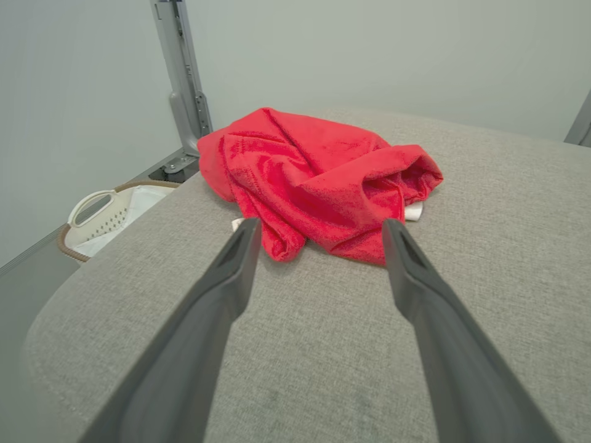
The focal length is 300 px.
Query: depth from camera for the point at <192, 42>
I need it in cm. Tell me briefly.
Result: Estimated at 84 cm.
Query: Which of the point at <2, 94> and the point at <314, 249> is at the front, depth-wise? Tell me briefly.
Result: the point at <314, 249>
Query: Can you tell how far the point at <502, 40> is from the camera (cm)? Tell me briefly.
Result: Around 54 cm.
